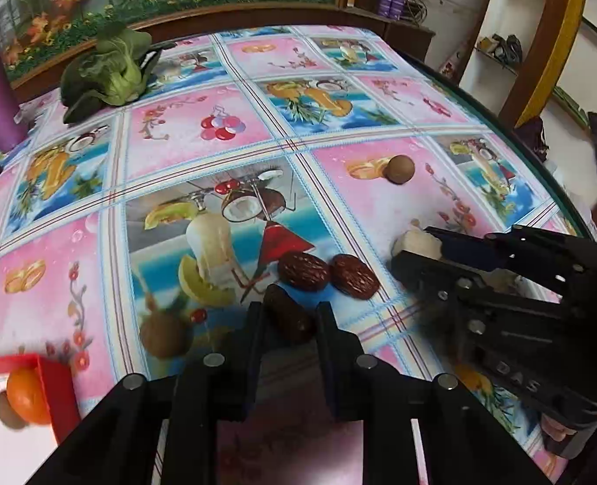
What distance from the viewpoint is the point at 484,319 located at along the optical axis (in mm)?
85

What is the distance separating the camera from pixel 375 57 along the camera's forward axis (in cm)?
38.3

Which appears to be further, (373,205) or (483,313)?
(373,205)

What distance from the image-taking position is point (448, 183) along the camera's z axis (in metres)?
0.211

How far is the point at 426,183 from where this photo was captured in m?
0.205

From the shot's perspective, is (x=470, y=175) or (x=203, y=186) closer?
(x=203, y=186)

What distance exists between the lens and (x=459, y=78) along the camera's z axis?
3.153 ft

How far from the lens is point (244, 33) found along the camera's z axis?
355 mm

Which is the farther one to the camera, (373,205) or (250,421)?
(373,205)

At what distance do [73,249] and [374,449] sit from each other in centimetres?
19.8

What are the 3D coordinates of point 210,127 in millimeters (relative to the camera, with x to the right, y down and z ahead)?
(-77, -103, 215)

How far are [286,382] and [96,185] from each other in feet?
0.657

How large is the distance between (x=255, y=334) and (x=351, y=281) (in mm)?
62

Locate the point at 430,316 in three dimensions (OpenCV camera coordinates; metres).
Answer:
(0.079, 0.044, 0.142)

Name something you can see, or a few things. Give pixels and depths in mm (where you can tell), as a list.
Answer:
- dark red date [291, 319]: 120 mm
- small brown round fruit [164, 335]: 121 mm
- red box [57, 388]
- patterned tablecloth [186, 138]: 204 mm

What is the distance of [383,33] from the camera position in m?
1.018

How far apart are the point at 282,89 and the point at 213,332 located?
10.26 inches

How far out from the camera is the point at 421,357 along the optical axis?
128 millimetres
